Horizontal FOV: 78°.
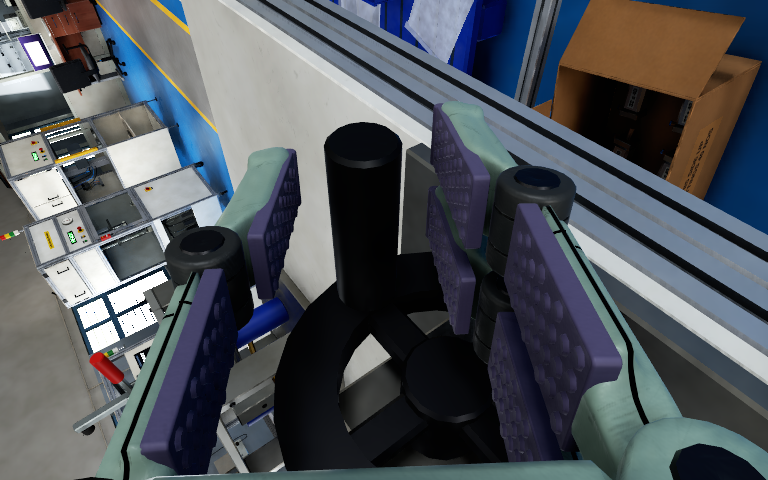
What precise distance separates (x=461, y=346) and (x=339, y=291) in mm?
43

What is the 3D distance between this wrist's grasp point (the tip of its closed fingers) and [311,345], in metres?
0.049

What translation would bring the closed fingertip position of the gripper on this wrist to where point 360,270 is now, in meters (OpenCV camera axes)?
(-0.002, 0.019, 0.010)

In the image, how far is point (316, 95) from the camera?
0.408m

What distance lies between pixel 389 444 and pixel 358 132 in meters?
0.084

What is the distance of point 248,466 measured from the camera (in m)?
0.847

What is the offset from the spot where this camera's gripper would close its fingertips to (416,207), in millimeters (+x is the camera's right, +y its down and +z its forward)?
(23, -7, 124)

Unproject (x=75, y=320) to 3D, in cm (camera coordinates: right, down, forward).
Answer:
(-463.2, 120.9, 708.8)

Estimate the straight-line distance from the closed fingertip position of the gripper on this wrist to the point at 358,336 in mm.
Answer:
50

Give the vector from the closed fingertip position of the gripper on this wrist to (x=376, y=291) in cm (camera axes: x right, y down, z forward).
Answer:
(0.3, 2.6, 1.7)

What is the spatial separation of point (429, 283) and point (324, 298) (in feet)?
0.120

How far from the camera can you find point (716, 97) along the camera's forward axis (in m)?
0.856

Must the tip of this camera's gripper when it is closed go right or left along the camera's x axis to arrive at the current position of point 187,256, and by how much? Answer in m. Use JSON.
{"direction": "left", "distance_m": 0.033}

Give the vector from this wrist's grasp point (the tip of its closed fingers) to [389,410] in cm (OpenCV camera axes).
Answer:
(0.7, 5.9, 0.5)

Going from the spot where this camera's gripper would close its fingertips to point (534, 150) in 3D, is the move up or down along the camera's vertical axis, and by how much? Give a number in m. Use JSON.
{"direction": "up", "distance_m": 0.049}

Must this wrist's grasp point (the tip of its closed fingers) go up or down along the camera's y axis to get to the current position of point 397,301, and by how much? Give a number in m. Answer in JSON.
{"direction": "down", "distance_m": 0.031}

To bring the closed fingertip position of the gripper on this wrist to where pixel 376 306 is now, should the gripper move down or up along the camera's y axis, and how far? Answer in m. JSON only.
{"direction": "down", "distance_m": 0.032}

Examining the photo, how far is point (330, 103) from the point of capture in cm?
39.3

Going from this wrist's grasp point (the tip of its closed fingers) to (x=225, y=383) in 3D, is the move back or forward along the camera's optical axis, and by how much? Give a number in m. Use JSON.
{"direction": "back", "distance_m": 0.042}

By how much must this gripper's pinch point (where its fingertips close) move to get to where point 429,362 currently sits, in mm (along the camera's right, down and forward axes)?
(19, 47, 10)
